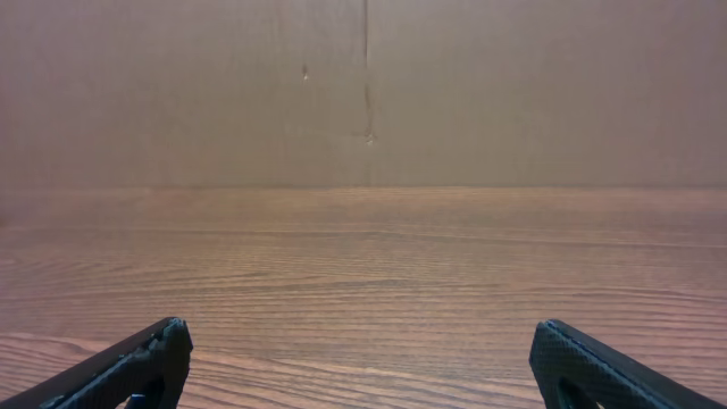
* **the cardboard wall at (364, 92) depth (centimetres):** 58.9
* **the point at (110, 232) depth from viewpoint (centimetres):** 56.8
* **point-to-point distance the cardboard wall at (364, 92)–the point at (383, 40) (centimetres):** 8.2
* **farther object (the point at (117, 93) | the point at (467, 215)):** point at (117, 93)
* **the point at (604, 81) distance to camera (centimetres):** 52.5
* **depth of the point at (465, 145) (centimetres):** 59.5
* **farther target (the point at (617, 341), the point at (383, 40)):** point at (383, 40)
